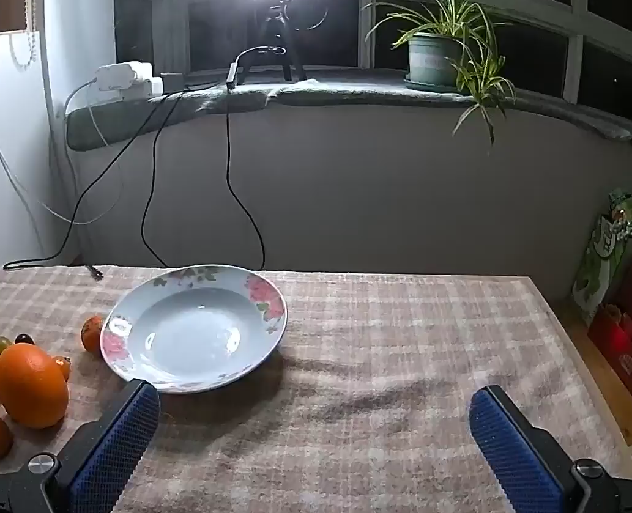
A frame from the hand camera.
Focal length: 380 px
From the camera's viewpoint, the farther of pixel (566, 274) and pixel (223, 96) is pixel (566, 274).
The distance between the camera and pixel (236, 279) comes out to 40 centimetres.
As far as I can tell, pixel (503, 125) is 61 centimetres from the camera.
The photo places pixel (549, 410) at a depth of 27 centimetres.
